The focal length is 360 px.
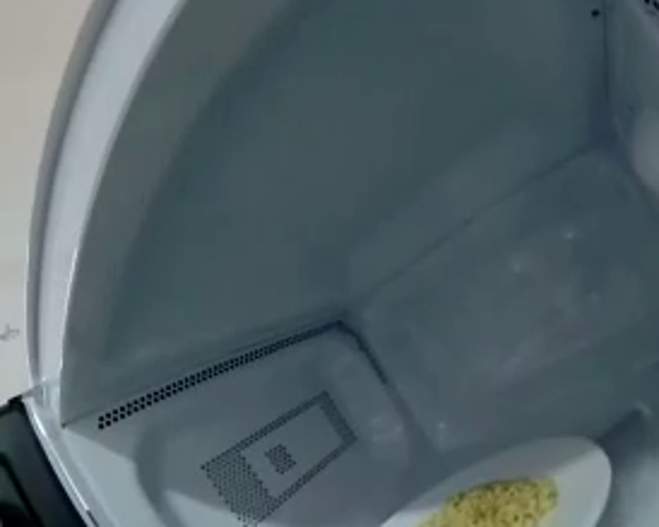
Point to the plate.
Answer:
[568,477]

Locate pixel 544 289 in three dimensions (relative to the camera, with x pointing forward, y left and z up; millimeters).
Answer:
(261, -171, -15)

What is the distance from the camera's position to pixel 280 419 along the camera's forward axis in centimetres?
29.4

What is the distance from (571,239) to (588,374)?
0.116 metres

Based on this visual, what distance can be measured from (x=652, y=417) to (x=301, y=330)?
0.276 m

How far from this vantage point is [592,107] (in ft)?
0.519

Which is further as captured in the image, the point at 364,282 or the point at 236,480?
the point at 364,282

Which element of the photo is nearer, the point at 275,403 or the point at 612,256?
the point at 612,256

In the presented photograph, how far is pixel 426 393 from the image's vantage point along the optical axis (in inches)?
13.43

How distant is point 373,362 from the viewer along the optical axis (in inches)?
14.03

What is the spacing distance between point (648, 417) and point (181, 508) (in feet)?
0.941

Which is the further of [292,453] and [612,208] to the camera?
[292,453]

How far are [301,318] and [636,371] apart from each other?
27.5cm

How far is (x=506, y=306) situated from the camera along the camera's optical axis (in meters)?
0.286

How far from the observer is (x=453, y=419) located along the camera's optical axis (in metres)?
0.324

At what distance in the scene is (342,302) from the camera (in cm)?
32.8

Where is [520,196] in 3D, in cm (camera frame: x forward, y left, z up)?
(26.4, -14.3, 6.0)

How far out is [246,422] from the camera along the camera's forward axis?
0.892 feet
